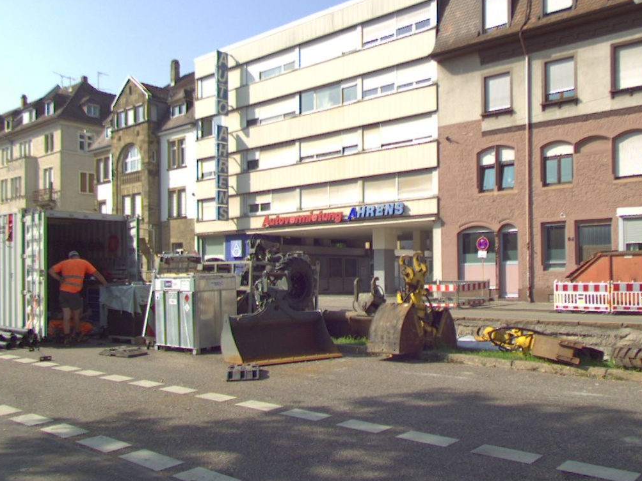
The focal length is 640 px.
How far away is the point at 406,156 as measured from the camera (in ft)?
108

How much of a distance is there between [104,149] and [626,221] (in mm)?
41007

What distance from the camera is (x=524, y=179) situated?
28.7m

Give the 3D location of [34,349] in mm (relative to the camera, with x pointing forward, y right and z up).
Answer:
(11523, -5158, -1912)

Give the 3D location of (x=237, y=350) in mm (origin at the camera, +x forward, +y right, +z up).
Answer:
(9321, -1225, -1564)

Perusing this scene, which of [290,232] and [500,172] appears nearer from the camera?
[500,172]

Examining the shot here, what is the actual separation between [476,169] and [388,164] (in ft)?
16.8

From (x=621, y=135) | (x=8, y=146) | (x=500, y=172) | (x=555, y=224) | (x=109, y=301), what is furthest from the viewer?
(x=8, y=146)

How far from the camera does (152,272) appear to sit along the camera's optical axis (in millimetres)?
12400

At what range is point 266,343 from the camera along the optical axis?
1018 centimetres

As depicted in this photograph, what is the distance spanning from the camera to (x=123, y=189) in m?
49.6

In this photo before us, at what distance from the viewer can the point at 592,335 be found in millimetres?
15091

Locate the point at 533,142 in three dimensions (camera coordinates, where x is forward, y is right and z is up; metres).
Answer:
(28.52, 9.50, 4.26)

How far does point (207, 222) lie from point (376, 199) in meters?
14.4

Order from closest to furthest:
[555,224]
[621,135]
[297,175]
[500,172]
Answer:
[621,135] < [555,224] < [500,172] < [297,175]

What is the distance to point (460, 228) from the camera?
30799mm

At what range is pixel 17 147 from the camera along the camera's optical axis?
213 ft

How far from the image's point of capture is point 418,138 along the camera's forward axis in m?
32.8

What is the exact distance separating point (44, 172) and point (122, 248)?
51.4 m

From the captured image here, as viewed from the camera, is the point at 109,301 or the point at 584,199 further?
the point at 584,199

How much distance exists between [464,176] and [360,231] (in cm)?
934

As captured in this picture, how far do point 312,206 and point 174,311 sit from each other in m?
26.7

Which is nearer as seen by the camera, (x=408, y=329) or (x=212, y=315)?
(x=408, y=329)
